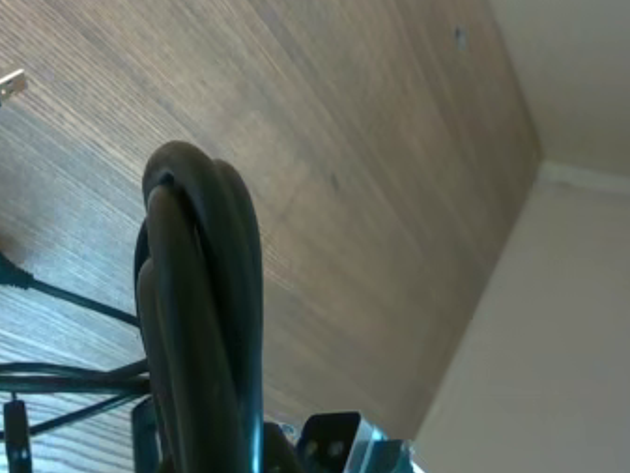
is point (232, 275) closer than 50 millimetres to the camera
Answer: no
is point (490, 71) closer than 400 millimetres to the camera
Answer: no
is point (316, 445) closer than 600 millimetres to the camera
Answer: yes
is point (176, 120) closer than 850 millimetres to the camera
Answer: yes
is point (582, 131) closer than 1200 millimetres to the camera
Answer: yes
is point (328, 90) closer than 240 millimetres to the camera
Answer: no
